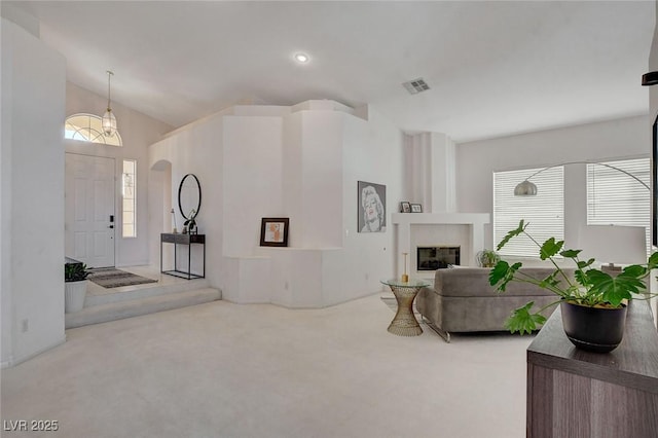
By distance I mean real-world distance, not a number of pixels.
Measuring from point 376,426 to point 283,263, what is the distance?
3272 mm

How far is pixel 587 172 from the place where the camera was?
5996 mm

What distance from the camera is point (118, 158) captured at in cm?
720

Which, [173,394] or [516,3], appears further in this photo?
[516,3]

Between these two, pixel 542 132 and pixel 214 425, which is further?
pixel 542 132

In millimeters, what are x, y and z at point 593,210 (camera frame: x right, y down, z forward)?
(4508, -149, 5906)

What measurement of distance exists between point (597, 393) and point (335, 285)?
13.7 feet

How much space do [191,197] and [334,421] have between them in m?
4.96

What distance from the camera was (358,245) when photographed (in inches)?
220

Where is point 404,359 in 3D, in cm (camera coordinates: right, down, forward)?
(68, 127, 313)

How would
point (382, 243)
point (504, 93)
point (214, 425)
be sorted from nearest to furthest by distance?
point (214, 425) < point (504, 93) < point (382, 243)

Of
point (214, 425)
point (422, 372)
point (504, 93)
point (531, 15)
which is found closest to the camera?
point (214, 425)

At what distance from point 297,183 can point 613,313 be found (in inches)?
175

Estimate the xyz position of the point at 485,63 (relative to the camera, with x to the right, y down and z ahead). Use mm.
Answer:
(1963, -1950, 4344)

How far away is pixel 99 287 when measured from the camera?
516cm

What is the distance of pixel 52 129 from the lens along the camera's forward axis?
340 cm

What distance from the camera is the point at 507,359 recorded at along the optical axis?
10.3ft

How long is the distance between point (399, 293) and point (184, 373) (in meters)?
2.29

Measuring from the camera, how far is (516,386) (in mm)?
2631

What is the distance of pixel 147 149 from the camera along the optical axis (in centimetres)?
760

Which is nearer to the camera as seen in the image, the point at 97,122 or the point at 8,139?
the point at 8,139

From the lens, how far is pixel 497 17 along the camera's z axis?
11.6 feet

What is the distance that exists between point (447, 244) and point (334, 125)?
3211mm
